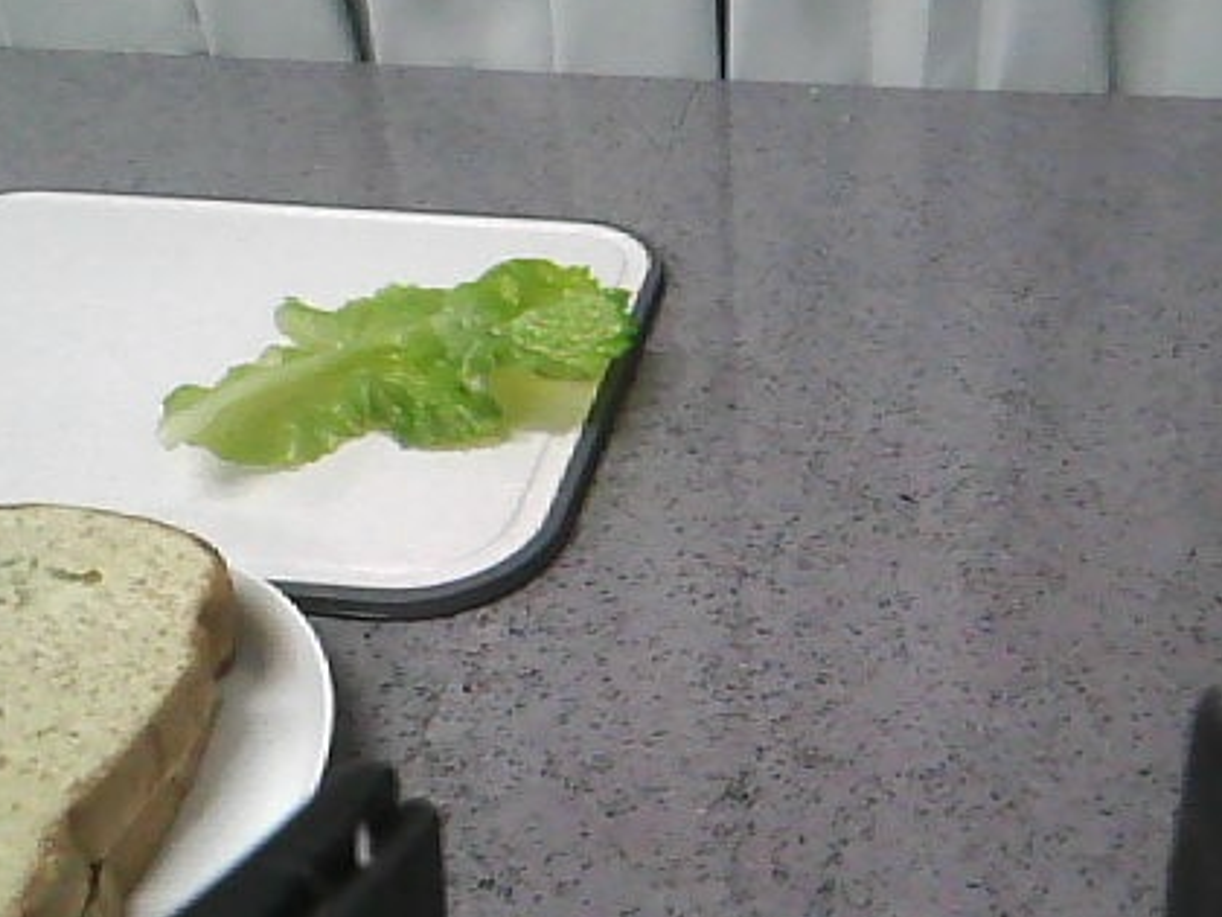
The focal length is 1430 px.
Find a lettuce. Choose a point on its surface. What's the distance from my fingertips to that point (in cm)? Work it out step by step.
Where the fingertips would meet: pixel (808, 857), depth ~ 11.7 cm
Lettuce: pixel (440, 368), depth ~ 47.9 cm
Forward = object depth - fingertip depth = 47.9 - 11.7 = 36.2 cm
Right of the fingertips ~ -11.3 cm
Down from the fingertips ~ -6.4 cm
Straight-line distance = sqrt(forward**2 + right**2 + down**2) = sqrt(36.2**2 + (-11.3)**2 + (-6.4)**2) = 38.5 cm
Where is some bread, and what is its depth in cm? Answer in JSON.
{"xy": [39, 650], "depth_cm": 34.6}
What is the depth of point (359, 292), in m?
0.559
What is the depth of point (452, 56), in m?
0.777
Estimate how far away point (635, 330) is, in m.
0.499
